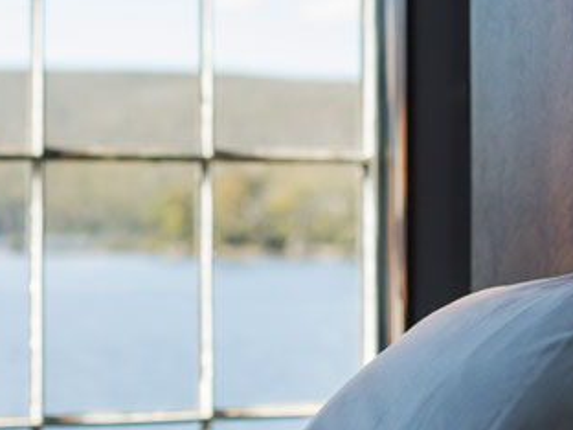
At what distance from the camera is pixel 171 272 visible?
3362cm

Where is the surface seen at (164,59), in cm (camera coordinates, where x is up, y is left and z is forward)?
(169, 133, 1361)

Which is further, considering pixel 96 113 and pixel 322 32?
pixel 322 32

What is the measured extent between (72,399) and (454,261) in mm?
28129

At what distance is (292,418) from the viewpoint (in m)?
2.62

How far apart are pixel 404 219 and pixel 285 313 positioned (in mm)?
29728

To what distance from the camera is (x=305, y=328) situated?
100ft

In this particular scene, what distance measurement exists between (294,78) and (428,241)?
33.1 feet

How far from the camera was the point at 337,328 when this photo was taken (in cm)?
3238

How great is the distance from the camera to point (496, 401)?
99cm

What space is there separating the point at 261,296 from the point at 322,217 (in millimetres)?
10885

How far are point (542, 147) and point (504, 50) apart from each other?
0.19 meters

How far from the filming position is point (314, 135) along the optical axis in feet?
73.7

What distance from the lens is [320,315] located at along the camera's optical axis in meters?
32.3

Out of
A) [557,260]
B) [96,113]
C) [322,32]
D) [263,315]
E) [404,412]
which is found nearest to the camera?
[404,412]

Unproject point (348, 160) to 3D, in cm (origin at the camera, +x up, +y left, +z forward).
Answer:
(11, -12, 254)

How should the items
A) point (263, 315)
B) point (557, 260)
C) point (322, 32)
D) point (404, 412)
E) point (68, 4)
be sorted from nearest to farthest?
point (404, 412) → point (557, 260) → point (322, 32) → point (68, 4) → point (263, 315)

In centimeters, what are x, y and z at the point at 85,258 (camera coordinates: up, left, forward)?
(-124, 577, 3586)

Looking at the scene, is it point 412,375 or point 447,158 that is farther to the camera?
point 447,158

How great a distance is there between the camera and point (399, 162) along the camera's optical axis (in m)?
2.47

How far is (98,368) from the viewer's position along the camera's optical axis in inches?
1176

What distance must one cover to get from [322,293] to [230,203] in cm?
3156

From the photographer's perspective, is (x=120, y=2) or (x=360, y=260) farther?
(x=120, y=2)
